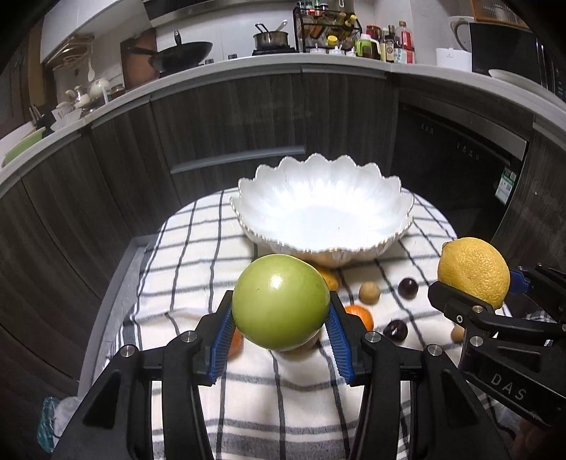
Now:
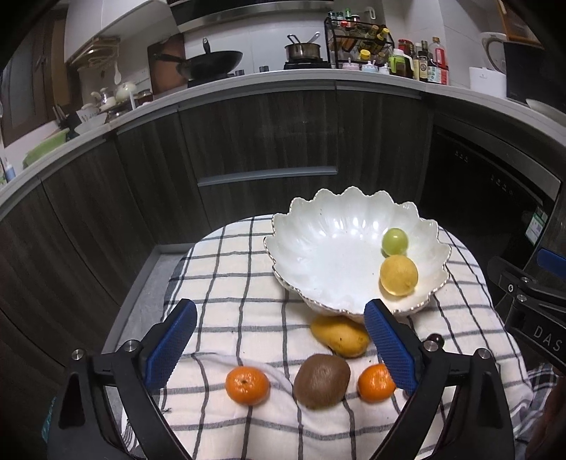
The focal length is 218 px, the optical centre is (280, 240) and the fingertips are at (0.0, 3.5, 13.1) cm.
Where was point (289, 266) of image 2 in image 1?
[256, 223]
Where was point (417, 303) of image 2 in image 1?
[381, 240]
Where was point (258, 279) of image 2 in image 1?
[228, 241]
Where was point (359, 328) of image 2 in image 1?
[325, 271]
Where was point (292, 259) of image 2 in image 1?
[259, 218]
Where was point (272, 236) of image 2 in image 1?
[238, 198]
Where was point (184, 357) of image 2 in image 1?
[159, 317]
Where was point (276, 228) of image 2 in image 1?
[243, 191]
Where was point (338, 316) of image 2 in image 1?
[304, 261]
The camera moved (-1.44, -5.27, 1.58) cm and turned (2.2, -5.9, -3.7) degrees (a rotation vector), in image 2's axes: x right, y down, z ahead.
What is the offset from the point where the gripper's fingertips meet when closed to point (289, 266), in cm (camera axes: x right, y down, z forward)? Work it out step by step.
Same point in image 1: (256, 223)
Lens distortion: small
Corrected for the turn = (256, 223) rotated by (-2.2, 5.9, 3.7) degrees = (279, 231)
Disparity in y = 231 - 266 = -35 px
Pixels from centre = 231 - 240 = -9 px
Depth = (focal length * move down - pixels from centre * move ahead) / disparity = (218 * (-5.27) - (-9) * 1.58) / (-35) = (-1148.86 - (-14.22)) / (-35) = -1134.64 / (-35) = 32.4 cm
Right of the camera = (x - centre x) * depth / focal length = (289 - 280) * 32.4 / 218 = 1.3 cm
Down from the camera = (y - centre y) * depth / focal length = (266 - 240) * 32.4 / 218 = 3.9 cm
Offset = (right, down, depth) - fingertips = (1.3, 3.9, 32.4) - (0.0, 3.5, 13.1) = (1.3, 0.4, 19.3) cm
Between the fingers? no
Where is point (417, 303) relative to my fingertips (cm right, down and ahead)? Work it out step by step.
Same point in image 1: (381, 240)
Lens distortion: too large to triangulate
Estimated depth: about 22.9 cm
Right of the camera: about 17.4 cm
Down from the camera: about 7.9 cm
Offset = (right, down, depth) - fingertips = (17.4, 7.9, 22.9) - (0.0, 3.5, 13.1) = (17.4, 4.4, 9.8) cm
Between the fingers? no
